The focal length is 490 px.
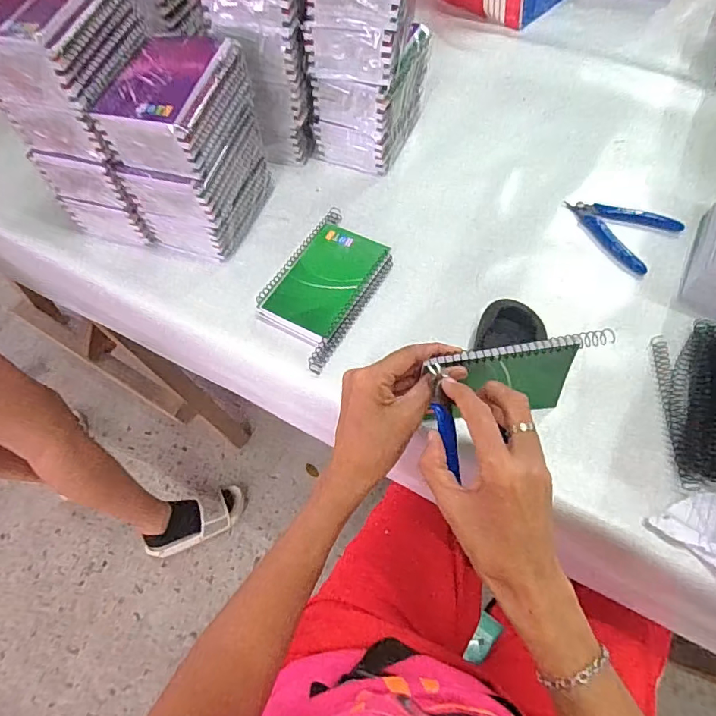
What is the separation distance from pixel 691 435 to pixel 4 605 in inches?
52.50

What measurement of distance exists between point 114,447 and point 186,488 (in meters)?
0.22

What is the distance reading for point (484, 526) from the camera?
0.32 metres

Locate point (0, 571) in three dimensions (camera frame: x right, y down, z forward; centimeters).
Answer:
(-80.6, 48.1, 110.1)

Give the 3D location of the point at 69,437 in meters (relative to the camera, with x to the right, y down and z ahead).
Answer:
(-0.486, 0.134, 0.823)

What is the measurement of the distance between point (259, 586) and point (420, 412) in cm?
17.7

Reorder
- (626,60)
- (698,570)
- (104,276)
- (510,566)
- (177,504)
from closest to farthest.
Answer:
(510,566) < (698,570) < (104,276) < (626,60) < (177,504)

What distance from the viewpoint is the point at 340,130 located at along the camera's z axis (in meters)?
0.57

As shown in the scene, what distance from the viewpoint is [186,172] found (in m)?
0.45

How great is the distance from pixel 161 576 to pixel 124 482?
0.32 m

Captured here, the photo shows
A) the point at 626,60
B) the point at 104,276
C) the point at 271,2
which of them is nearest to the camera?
the point at 271,2

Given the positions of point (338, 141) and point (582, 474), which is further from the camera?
point (338, 141)

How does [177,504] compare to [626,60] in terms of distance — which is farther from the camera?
[177,504]

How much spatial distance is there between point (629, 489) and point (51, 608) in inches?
47.68

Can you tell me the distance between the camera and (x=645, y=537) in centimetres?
39.6

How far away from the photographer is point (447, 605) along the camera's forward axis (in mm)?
574

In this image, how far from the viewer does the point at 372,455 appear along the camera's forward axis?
37.0 centimetres

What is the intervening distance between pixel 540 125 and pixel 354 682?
64.1 cm

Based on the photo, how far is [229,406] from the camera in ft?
4.03

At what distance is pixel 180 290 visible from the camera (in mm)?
529

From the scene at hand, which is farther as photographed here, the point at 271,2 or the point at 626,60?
the point at 626,60

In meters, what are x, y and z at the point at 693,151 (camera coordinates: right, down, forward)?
(0.405, -0.250, 0.590)

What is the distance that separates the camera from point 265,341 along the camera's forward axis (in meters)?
0.49
